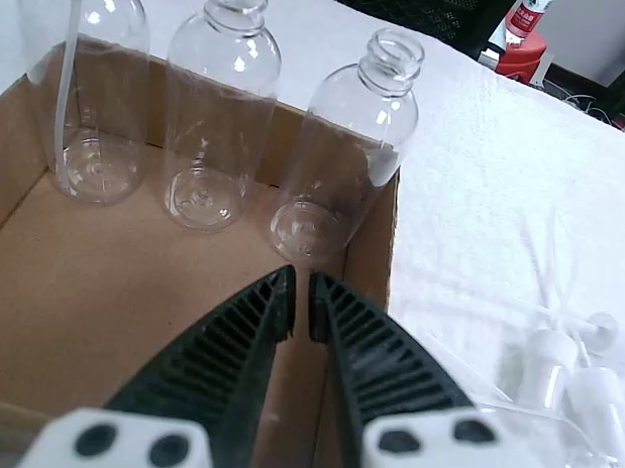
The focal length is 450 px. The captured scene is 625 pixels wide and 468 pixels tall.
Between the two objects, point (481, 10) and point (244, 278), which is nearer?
point (244, 278)

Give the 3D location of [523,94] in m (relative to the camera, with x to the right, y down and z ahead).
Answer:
(0.210, -0.139, 0.449)

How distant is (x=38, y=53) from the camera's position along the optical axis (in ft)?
0.514

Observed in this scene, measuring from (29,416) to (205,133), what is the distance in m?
0.117

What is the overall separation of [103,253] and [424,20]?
589 millimetres

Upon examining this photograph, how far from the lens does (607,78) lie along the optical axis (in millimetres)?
1734

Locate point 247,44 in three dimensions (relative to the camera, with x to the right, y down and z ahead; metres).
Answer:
(-0.023, -0.067, 0.162)

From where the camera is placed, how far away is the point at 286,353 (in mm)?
208

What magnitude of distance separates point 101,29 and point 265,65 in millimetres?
56

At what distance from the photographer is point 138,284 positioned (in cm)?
20.6

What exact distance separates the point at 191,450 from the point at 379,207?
0.159 meters

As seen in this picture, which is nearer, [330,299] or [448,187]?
[330,299]

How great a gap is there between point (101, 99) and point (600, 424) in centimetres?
27.4

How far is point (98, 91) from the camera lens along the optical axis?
0.177 meters

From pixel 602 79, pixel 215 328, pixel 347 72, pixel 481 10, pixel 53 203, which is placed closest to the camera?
pixel 215 328

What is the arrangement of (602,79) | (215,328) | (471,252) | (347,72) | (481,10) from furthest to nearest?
(602,79)
(481,10)
(471,252)
(347,72)
(215,328)

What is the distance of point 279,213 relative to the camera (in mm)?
225

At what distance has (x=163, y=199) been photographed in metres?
0.237

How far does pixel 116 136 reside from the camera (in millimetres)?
204

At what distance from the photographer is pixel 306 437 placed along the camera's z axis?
189 millimetres

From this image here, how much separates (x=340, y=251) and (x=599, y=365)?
0.546 ft

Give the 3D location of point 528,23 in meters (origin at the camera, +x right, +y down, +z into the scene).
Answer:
(0.752, -0.732, 1.572)

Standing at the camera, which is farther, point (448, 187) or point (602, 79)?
point (602, 79)
